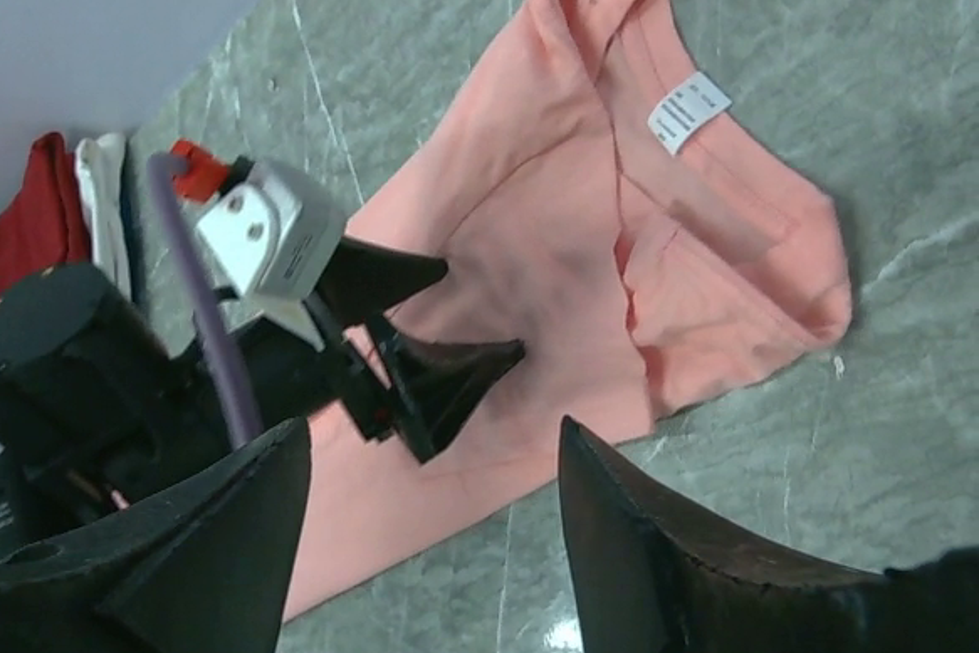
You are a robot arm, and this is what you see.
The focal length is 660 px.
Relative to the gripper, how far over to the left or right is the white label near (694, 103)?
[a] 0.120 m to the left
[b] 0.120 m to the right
b
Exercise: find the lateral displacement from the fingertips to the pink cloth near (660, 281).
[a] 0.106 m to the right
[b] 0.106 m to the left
a
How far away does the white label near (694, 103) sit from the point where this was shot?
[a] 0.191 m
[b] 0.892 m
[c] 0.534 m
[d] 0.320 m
d
